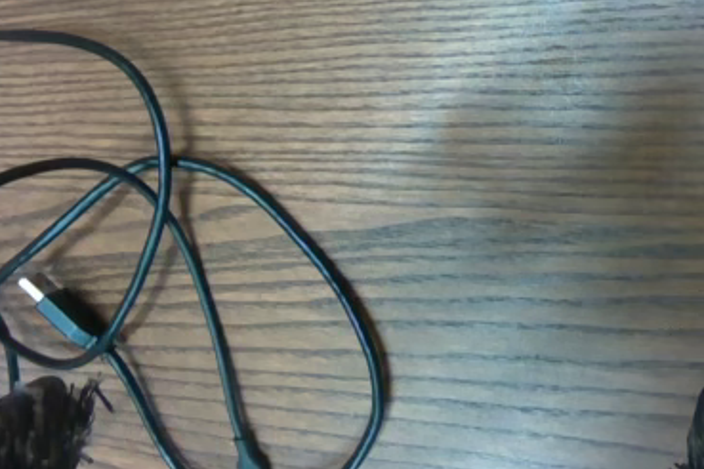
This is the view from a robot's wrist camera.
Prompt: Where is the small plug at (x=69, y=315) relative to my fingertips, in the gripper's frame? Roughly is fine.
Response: It's 14 cm left, 9 cm down and 14 cm forward.

